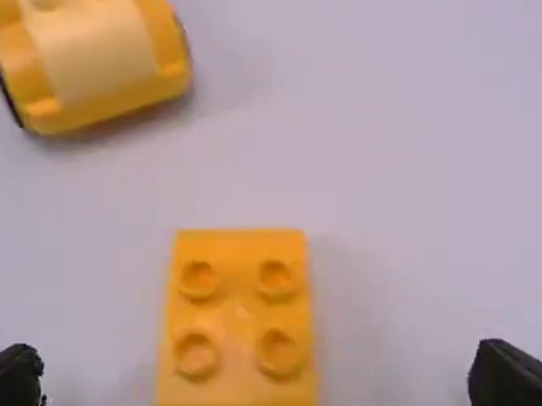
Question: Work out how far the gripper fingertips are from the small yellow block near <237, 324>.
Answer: 1.0 centimetres

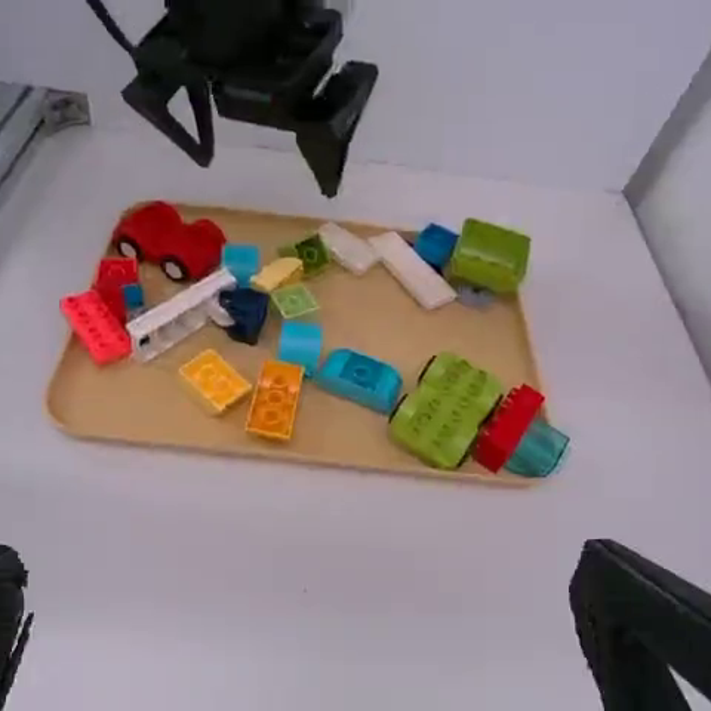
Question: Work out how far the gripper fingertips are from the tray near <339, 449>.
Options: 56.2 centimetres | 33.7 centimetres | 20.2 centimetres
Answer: 33.7 centimetres

